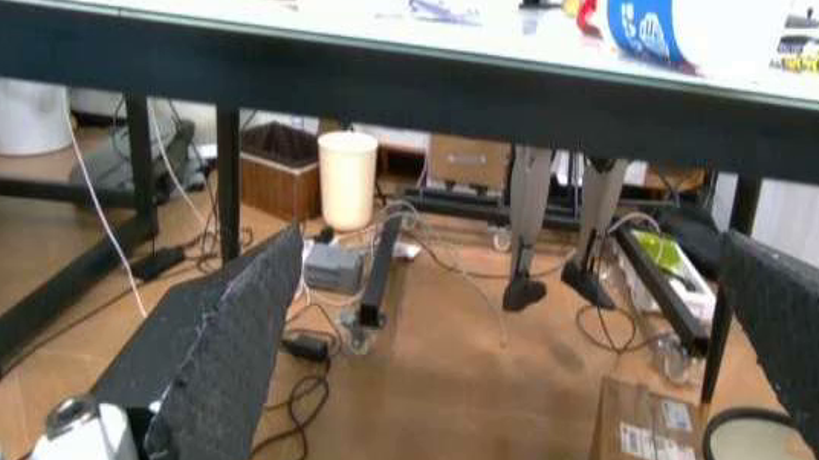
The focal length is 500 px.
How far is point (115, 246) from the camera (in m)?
1.621
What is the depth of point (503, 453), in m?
1.213
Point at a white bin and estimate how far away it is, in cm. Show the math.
Location: (349, 155)
Opposite edges: (320, 181), (373, 181)
Span in pixels = 373 − 320 = 53 px
Real span ≈ 21.7 cm
Distance from the camera = focal length × real span / span in pixels = 500 × 21.7 / 53 = 204.7 cm
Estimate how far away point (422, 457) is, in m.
1.178
